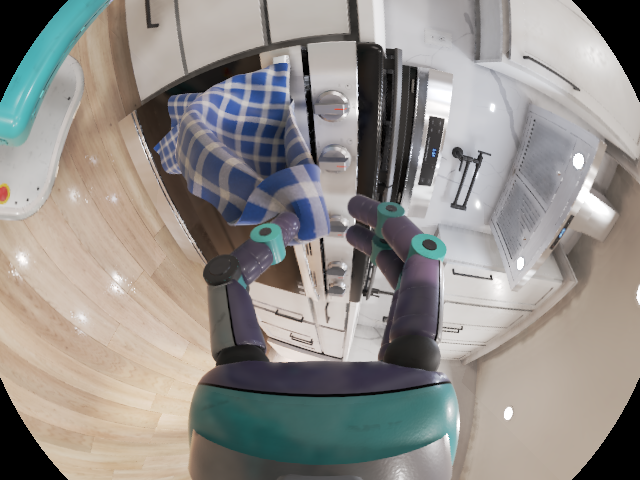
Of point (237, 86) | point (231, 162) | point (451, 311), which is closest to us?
point (231, 162)

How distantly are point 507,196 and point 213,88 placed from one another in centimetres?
128.2

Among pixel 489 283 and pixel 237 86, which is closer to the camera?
pixel 237 86

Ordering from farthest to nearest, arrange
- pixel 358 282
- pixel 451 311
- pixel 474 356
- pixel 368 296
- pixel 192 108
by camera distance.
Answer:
pixel 474 356, pixel 451 311, pixel 368 296, pixel 358 282, pixel 192 108

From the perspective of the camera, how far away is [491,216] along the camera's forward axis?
3.142 ft

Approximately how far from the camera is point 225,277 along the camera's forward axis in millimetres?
76

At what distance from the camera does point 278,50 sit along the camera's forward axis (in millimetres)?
240

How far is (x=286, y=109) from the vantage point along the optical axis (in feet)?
0.931

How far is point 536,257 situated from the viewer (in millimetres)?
519

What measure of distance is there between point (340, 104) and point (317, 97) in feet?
0.185

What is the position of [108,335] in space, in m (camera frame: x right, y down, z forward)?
(-0.922, 0.416, 0.507)

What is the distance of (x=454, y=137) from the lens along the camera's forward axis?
2.544 feet

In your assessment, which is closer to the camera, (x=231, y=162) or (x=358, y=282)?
(x=231, y=162)

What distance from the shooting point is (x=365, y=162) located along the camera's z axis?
365 mm

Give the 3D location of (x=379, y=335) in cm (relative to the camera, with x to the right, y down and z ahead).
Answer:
(72.3, 116.0, 229.9)

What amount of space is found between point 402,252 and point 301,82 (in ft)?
1.102

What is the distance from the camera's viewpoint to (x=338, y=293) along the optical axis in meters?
0.641

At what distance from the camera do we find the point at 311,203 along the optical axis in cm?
12.0

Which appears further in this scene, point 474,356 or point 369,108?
point 474,356

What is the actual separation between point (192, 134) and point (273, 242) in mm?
153

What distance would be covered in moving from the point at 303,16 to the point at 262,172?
1.032 feet

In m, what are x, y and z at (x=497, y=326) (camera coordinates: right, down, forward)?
(1.492, 0.727, 1.210)

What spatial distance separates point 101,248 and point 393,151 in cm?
102.5
